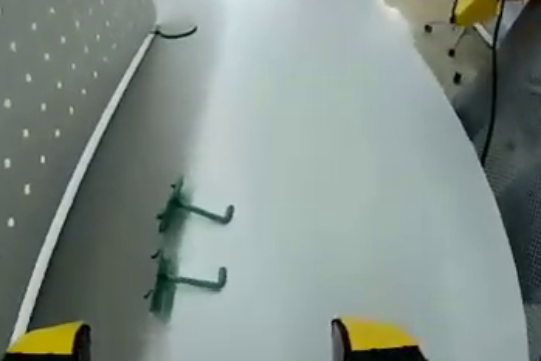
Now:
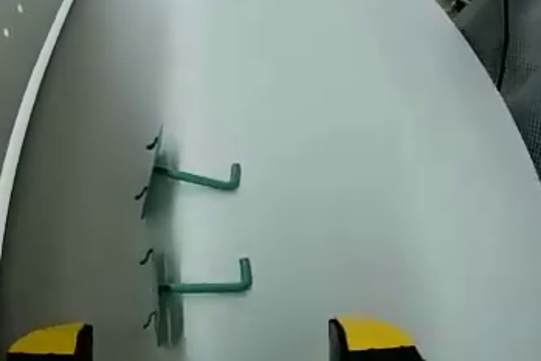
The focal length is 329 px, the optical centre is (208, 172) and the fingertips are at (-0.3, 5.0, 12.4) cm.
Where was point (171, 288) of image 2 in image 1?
[168, 277]
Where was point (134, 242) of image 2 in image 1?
[150, 246]
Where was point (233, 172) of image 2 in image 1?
[228, 211]
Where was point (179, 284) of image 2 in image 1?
[175, 276]
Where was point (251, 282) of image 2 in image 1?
[225, 283]
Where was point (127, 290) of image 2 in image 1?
[137, 275]
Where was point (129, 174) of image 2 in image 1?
[155, 202]
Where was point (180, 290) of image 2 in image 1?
[175, 280]
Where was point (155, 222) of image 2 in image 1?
[168, 236]
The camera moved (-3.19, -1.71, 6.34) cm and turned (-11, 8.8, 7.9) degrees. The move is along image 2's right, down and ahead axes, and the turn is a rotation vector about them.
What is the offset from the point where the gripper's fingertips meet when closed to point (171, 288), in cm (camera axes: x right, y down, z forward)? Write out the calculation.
Same point in image 1: (168, 277)
Lens distortion: small
Corrected for the turn = (168, 277) rotated by (11, -8.8, -7.9) degrees = (129, 220)
Shift in y = 220 − 288 = -68 px
Pixels from centre = 220 − 172 = 48 px
Depth = (focal length × move down − pixels from centre × move ahead) ÷ shift = (329 × (-1.71) − 48 × 6.34) ÷ (-68) = (-562.59 − 304.32) ÷ (-68) = -866.91 ÷ (-68) = 12.7 cm
Right of the camera ≈ -1.5 cm
Down from the camera ≈ 4.7 cm
From the fingertips = (right, down, depth) − fingertips = (-1.5, 4.7, 12.7) − (-0.3, 5.0, 12.4) = (-1.2, -0.3, 0.3) cm
Between the fingers? yes
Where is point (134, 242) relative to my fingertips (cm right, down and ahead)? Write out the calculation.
Same point in image 1: (150, 246)
Lens distortion: small
Corrected for the turn = (150, 246) rotated by (11, -8.8, -7.9) degrees = (105, 194)
Shift in y = 194 − 242 = -48 px
Pixels from centre = 194 − 172 = 22 px
Depth = (focal length × move down − pixels from centre × move ahead) ÷ shift = (329 × (-1.71) − 22 × 6.34) ÷ (-48) = (-562.59 − 139.48) ÷ (-48) = -702.07 ÷ (-48) = 14.6 cm
Right of the camera = (x − centre x) × depth ÷ focal length = (134 − 208) × 14.6 ÷ 329 = -3.3 cm
Down from the camera = (y − centre y) × depth ÷ focal length = (242 − 172) × 14.6 ÷ 329 = 3.1 cm
From the fingertips = (right, down, depth) − fingertips = (-3.3, 3.1, 14.6) − (-0.3, 5.0, 12.4) = (-3.0, -1.9, 2.2) cm
Between the fingers? no
